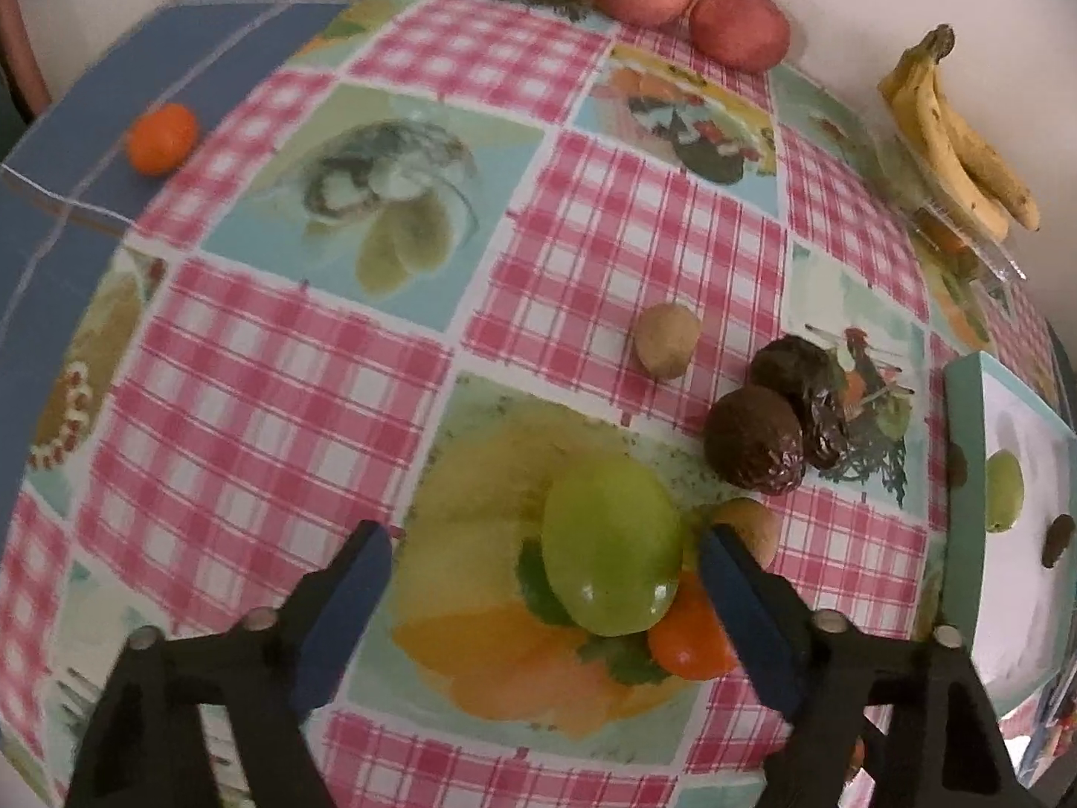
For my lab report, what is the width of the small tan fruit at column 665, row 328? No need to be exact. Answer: 22mm.
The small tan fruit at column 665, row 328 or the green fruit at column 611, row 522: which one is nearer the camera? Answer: The green fruit.
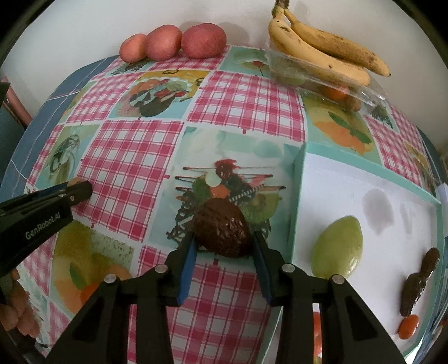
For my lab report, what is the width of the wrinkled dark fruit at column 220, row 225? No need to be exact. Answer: 35mm.
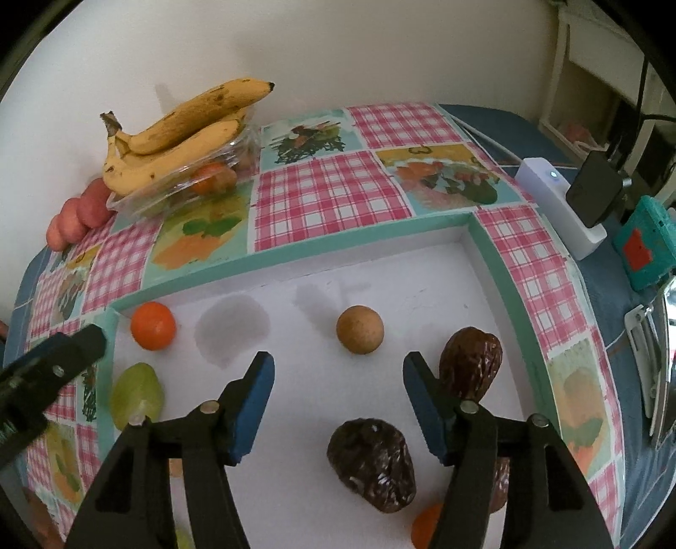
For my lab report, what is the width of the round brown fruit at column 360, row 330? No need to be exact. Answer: 27mm.
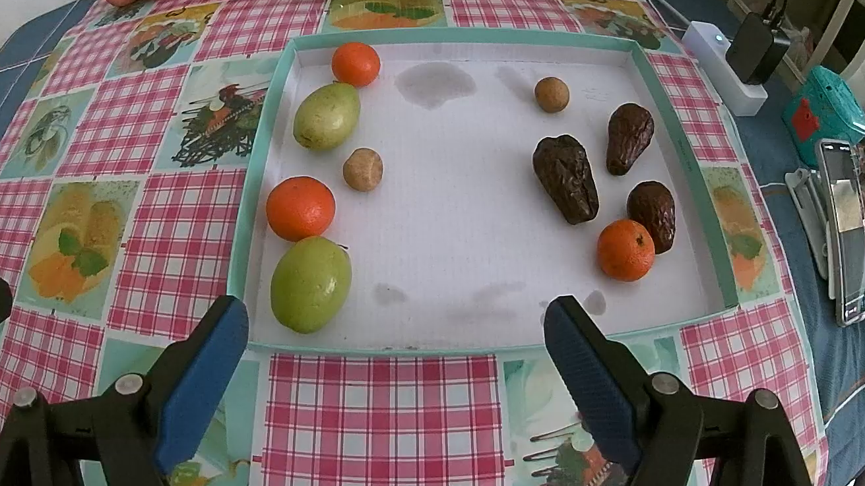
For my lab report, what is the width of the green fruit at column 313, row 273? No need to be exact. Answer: 39mm.
